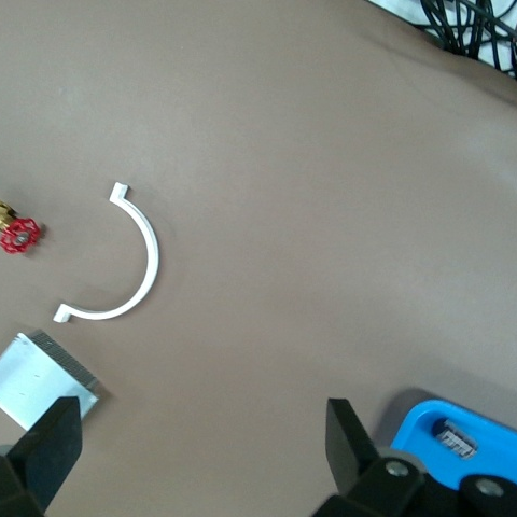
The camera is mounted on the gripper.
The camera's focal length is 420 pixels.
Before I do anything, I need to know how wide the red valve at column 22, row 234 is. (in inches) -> Roughly 1.9 in.
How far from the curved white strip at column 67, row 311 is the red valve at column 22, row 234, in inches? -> Roughly 4.4 in.
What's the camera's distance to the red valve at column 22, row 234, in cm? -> Roughly 52.2 cm.
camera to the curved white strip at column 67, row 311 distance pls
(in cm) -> Roughly 54.0 cm.
